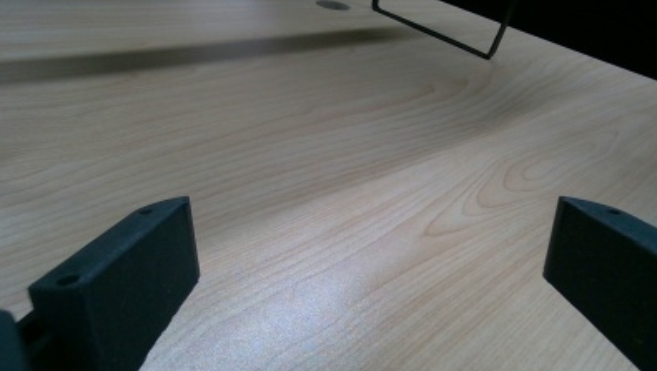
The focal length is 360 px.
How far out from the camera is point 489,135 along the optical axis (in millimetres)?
215

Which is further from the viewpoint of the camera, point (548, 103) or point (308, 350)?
point (548, 103)

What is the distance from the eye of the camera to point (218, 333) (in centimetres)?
10.3

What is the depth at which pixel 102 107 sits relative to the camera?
0.602 ft

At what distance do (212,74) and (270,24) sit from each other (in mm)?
116

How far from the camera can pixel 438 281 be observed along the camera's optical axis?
0.13 meters

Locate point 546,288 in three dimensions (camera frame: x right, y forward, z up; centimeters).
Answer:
(8.0, 13.0, -3.8)

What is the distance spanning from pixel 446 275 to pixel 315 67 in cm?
18.1

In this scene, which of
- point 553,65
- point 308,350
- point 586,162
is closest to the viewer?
point 308,350

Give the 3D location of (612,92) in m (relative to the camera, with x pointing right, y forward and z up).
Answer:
(0.246, 0.307, 0.081)

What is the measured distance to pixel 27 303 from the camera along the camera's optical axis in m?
0.10

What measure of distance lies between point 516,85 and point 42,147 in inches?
12.23

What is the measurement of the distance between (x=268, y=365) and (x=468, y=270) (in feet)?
0.26

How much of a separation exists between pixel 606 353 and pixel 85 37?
1.066ft

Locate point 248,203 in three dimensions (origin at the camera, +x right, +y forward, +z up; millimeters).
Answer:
(-32, 144, -7)

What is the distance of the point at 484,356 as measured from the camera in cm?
10.7

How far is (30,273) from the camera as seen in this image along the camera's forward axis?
11.1cm

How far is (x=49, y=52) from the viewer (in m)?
0.22

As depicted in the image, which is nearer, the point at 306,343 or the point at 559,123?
the point at 306,343

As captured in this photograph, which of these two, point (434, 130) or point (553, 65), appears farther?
point (553, 65)

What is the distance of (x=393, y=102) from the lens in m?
0.23

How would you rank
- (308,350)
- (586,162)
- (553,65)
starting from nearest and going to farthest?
(308,350), (586,162), (553,65)
